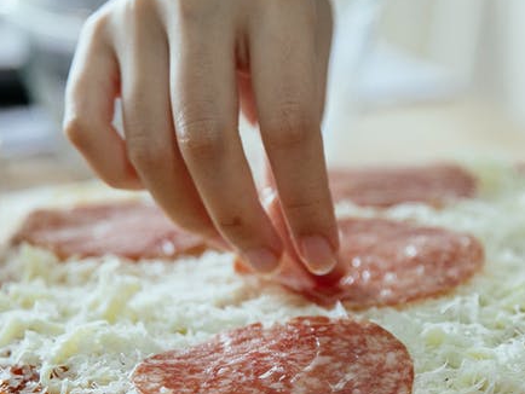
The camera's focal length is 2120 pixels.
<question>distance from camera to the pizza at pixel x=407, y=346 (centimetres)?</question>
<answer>Approximately 58.7 centimetres.</answer>
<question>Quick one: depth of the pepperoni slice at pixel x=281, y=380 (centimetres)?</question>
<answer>The depth is 56.5 centimetres.</answer>
